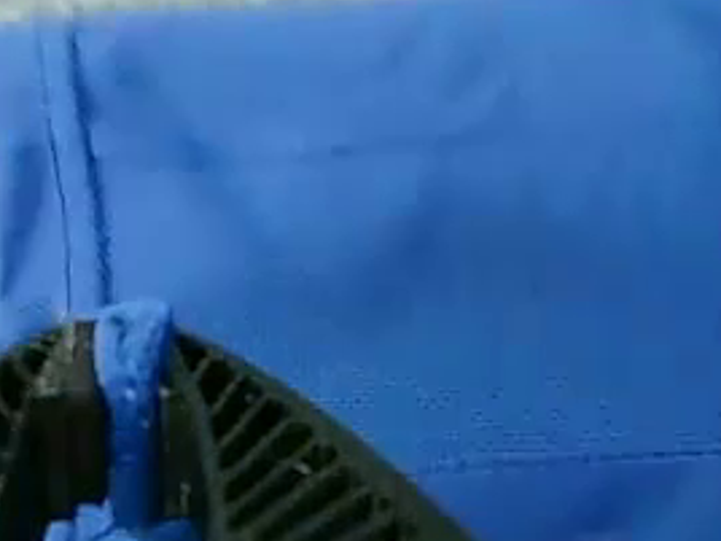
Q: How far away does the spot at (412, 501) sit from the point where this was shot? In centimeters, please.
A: 10.2 cm
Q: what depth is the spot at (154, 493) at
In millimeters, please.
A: 123 mm
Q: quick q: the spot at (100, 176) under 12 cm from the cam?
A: Nope
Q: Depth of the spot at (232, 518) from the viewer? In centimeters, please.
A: 10.1 cm
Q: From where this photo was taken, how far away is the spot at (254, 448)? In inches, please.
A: 4.3 in
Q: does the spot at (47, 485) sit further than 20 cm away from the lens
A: Nope
